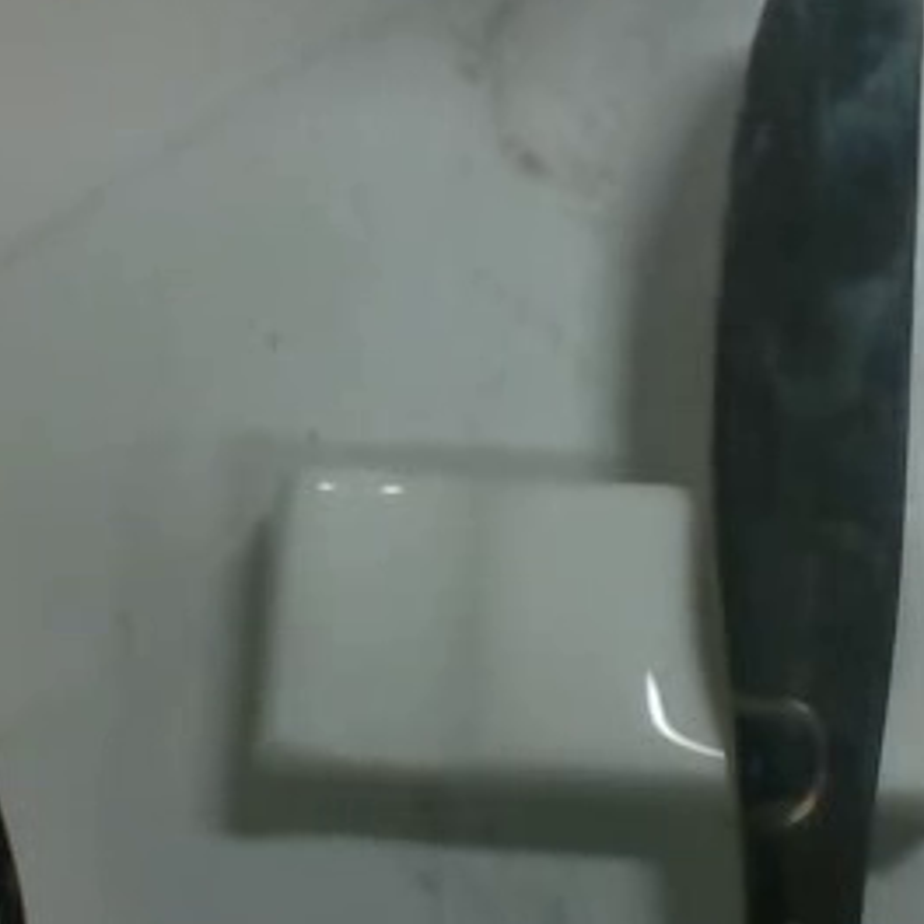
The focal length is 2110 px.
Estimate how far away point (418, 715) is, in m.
0.200
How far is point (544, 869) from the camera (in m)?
0.209
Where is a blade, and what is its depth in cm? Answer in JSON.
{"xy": [817, 264], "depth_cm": 19.6}
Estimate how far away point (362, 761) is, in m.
0.201
